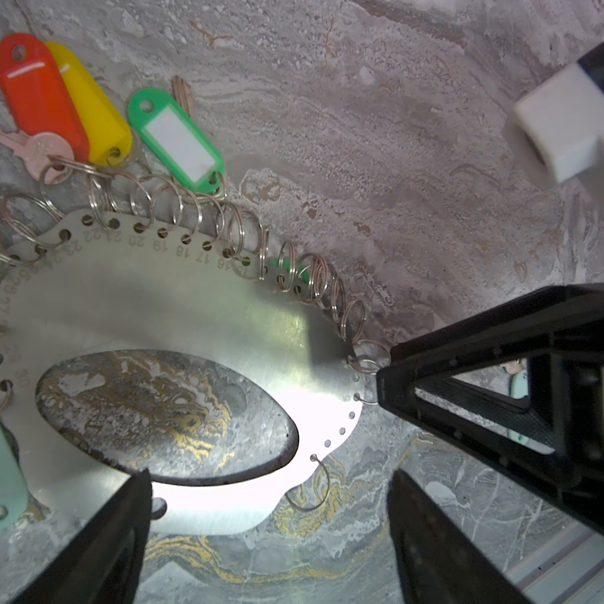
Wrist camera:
- If I nudge the green tag near 174,137 away from the red tag near 23,61, which way does it travel in the photo, left or right? Format: JSON
- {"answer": "right"}
- Does dragging the red tag near 23,61 leftward take it away from the middle of the image? Format: JSON
- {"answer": "yes"}
